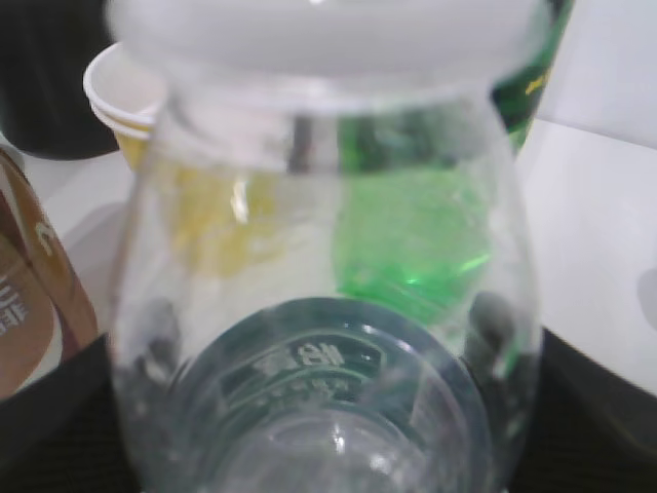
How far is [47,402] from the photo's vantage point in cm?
7.6

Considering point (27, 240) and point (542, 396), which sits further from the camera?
point (27, 240)

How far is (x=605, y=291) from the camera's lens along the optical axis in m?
0.208

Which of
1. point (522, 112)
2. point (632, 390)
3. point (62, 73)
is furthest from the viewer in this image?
point (62, 73)

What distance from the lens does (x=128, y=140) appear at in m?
0.180

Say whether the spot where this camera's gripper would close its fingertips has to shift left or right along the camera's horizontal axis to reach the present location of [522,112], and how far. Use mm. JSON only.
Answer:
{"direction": "right", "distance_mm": 49}

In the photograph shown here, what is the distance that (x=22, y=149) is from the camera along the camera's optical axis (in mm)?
276

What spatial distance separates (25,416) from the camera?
0.237ft

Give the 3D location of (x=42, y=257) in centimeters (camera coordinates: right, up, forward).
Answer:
(-8.8, -0.9, 15.6)

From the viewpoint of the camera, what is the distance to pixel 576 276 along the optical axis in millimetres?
213

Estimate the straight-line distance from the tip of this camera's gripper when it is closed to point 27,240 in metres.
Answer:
0.094

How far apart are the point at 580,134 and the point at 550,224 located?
0.277ft

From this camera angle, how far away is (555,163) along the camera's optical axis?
0.886 ft

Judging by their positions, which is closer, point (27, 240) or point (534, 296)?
point (27, 240)

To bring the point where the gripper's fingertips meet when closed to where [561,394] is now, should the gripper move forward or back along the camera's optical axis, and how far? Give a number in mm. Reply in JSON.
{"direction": "back", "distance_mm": 41}

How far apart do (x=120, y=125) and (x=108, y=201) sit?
86 mm

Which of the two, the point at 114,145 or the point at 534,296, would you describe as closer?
the point at 534,296

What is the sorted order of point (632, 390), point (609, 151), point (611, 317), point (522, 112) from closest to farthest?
point (632, 390)
point (522, 112)
point (611, 317)
point (609, 151)

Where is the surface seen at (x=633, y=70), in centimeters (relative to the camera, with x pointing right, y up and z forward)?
(16.0, 8.3, 26.9)

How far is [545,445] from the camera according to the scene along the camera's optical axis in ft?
0.280

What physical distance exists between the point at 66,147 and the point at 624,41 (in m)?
0.297

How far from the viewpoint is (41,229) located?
15.9cm

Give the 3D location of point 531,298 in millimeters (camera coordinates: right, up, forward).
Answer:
(82, -29, 207)

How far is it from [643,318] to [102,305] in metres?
0.216

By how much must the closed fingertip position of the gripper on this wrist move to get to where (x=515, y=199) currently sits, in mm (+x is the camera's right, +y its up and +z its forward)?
(94, 40, 133)

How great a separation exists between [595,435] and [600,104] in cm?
26.5

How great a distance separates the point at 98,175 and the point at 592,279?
241mm
